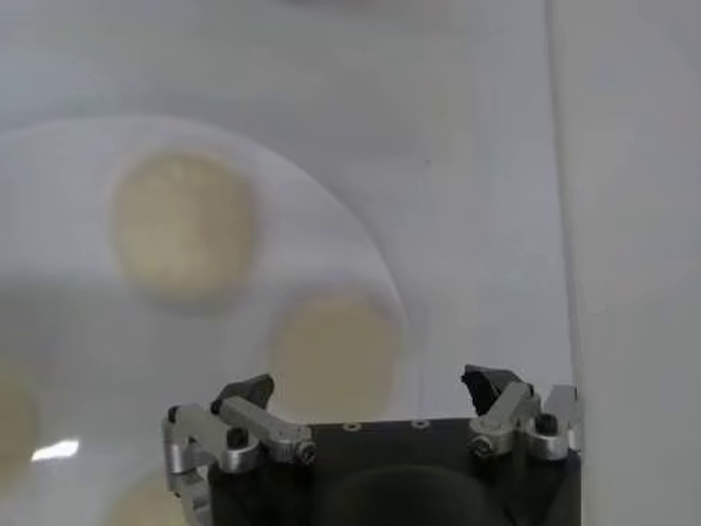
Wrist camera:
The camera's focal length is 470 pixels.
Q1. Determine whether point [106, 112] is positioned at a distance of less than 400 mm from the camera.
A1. yes

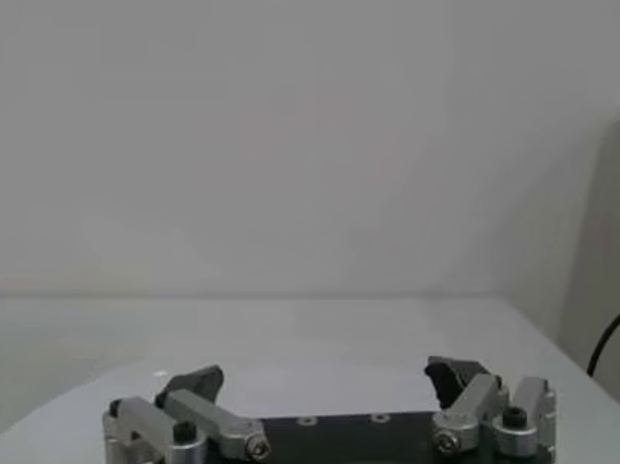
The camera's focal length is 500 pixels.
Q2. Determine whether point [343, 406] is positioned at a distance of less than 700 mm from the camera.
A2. yes

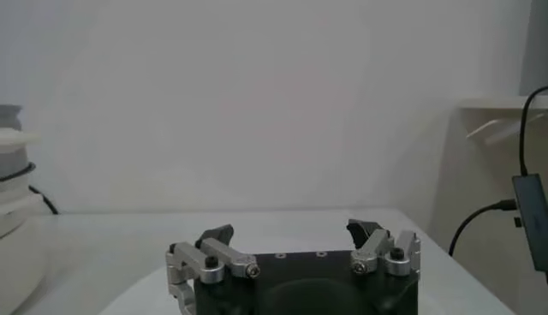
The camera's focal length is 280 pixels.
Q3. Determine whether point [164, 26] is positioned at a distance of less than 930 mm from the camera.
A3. yes

